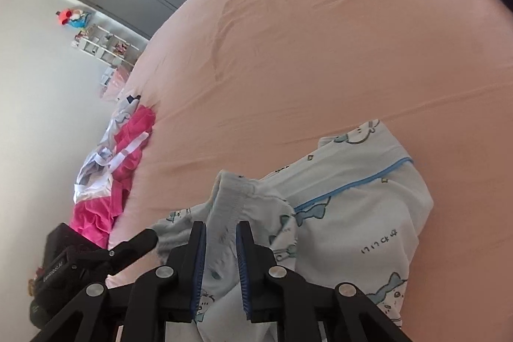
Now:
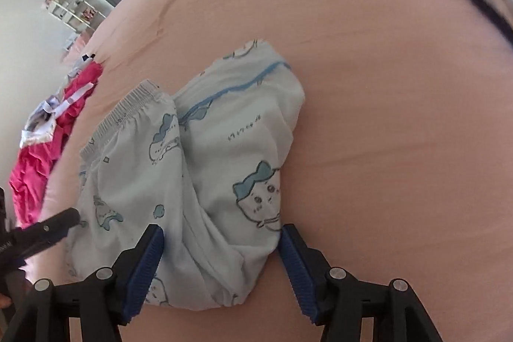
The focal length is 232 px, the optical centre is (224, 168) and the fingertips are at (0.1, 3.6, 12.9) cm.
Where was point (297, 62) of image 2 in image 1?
[413, 141]
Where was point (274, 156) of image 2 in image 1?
[404, 269]
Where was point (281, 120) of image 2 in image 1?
[412, 230]
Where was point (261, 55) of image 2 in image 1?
[382, 145]
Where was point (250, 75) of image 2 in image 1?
[372, 169]
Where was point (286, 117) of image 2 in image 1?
[416, 226]
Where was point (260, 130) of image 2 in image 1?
[394, 245]
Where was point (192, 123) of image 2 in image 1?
[311, 223]
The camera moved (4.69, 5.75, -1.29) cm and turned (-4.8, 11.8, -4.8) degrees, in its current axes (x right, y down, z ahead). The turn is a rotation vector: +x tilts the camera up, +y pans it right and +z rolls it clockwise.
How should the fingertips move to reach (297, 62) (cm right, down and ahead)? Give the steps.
Same point in image 1: (413, 141)
Lens distortion: too large to triangulate
Depth by eye ≈ 14.9 cm
Right of the camera ≈ 5.3 cm
Down from the camera ≈ -7.7 cm
From the fingertips = (right, down, depth) - fingertips = (5.3, -7.7, 14.9) - (0.1, 3.6, 12.9) = (5.2, -11.3, 2.0) cm
Between the fingers? no
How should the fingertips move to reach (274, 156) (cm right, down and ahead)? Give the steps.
Same point in image 1: (404, 269)
Lens distortion: too large to triangulate
Depth by eye ≈ 11.5 cm
Right of the camera = (x - centre x) · depth / focal length = (274 - 224) · 11.5 / 232 = 2.5 cm
Down from the camera = (y - centre y) · depth / focal length = (156 - 168) · 11.5 / 232 = -0.6 cm
From the fingertips = (right, down, depth) - fingertips = (2.5, -0.6, 11.5) - (0.1, 3.6, 12.9) = (2.4, -4.2, -1.4) cm
Between the fingers? no
